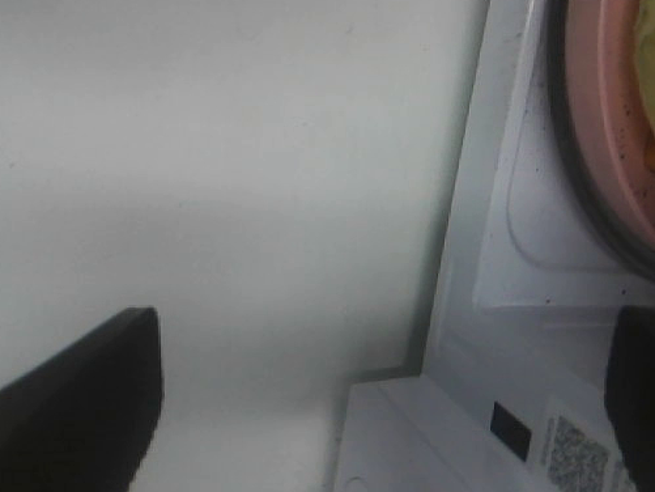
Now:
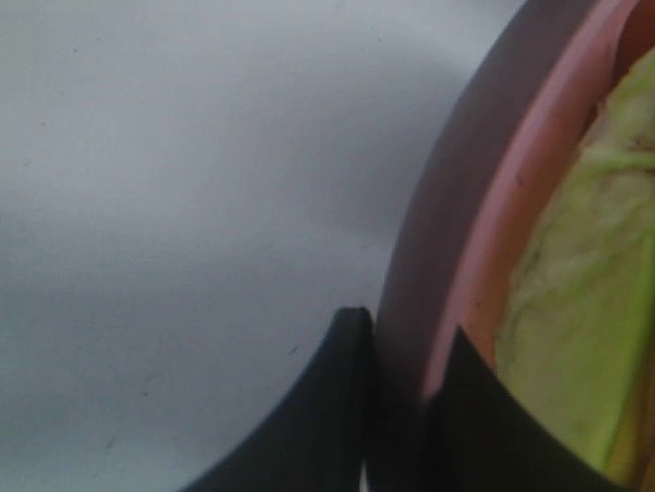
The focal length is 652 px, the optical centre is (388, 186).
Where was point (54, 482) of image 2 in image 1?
out of view
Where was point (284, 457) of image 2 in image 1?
on the gripper
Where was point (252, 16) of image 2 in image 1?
out of view
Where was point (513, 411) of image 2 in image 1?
on the gripper
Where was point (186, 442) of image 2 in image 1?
out of view
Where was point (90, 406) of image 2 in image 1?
out of view
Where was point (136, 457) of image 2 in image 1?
out of view
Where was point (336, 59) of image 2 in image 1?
out of view
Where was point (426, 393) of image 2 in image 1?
on the gripper
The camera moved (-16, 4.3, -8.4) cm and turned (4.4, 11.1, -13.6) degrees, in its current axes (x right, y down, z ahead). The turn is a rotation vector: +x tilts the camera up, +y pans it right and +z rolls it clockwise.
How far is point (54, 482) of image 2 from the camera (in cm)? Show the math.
Same point in image 1: out of view, so can't triangulate
Estimated depth ≈ 25.5 cm
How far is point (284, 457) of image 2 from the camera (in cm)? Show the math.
Same point in image 1: it moves with the camera, so can't triangulate
Estimated depth ≈ 7.1 cm
